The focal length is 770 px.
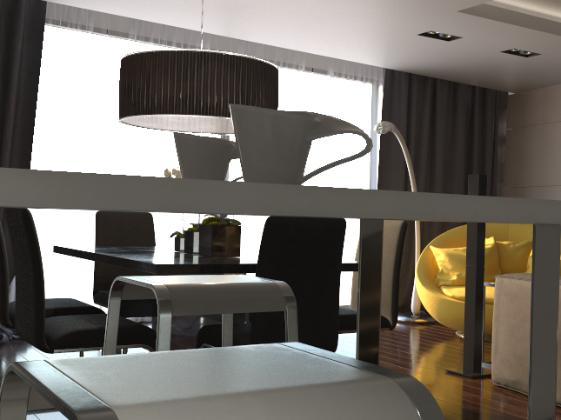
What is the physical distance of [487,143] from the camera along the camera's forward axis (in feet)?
28.7

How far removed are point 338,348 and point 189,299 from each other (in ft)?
13.4

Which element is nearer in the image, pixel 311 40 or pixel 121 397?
pixel 121 397

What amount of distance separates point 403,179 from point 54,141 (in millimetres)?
3555

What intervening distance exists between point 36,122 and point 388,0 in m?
2.92

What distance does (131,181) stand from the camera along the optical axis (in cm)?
89

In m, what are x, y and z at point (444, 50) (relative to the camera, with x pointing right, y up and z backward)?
(1.47, 1.43, -6.77)

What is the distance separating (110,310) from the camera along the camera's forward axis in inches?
76.9

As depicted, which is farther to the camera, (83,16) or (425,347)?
(83,16)

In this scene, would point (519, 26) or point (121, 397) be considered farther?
point (519, 26)

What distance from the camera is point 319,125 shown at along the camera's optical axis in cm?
117

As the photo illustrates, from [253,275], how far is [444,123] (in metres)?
2.77

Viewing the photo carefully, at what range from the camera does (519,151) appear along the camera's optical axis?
8747 mm

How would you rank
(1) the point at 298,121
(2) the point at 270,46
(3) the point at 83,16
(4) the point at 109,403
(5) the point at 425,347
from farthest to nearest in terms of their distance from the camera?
1. (2) the point at 270,46
2. (3) the point at 83,16
3. (5) the point at 425,347
4. (1) the point at 298,121
5. (4) the point at 109,403

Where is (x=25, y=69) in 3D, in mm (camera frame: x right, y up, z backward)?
(-1949, 1081, -6001)

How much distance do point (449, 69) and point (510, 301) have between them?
152 inches

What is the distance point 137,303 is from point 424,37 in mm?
3433

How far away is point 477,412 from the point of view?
3819 mm

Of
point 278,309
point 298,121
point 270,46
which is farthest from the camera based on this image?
point 270,46

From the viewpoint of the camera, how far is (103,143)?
6.50 m

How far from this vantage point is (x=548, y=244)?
124 centimetres

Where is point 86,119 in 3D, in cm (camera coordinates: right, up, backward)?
(-160, 75, -644)

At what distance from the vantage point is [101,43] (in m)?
6.48
